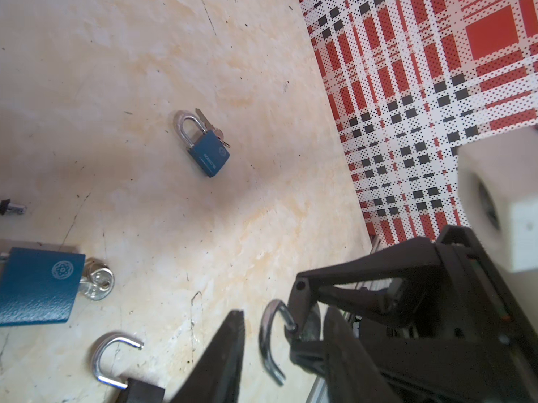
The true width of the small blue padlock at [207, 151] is 34 millimetres.
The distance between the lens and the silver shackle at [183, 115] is 252 millimetres.
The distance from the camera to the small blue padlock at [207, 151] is 253 millimetres.
